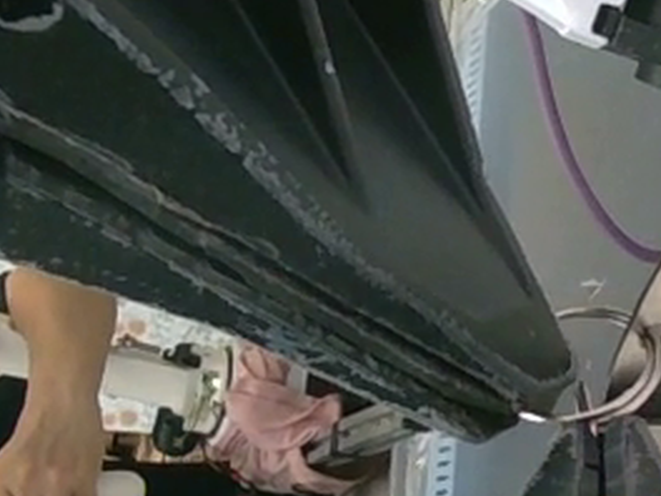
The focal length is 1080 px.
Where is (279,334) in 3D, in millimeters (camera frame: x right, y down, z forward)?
(-5, 11, 136)

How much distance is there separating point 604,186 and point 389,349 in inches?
22.94

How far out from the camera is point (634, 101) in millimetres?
676

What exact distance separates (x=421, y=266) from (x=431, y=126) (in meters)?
0.024

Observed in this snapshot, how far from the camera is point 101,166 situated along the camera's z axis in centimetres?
12.1

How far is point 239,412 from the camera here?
1.084 meters

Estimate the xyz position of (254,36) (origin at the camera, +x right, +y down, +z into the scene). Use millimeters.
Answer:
(-8, -26, 141)

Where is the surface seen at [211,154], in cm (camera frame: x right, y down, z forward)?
(-1.2, -1.0, 12.3)

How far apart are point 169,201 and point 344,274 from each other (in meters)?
0.021

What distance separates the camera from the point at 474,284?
14.1 cm

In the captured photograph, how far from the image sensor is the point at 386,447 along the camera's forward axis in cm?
92.4

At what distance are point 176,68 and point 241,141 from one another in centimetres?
1.1

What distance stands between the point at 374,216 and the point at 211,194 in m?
0.022

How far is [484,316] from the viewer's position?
0.138 m

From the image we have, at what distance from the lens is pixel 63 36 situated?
0.113m

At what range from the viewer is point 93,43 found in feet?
0.375

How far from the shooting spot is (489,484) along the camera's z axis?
74.7 centimetres
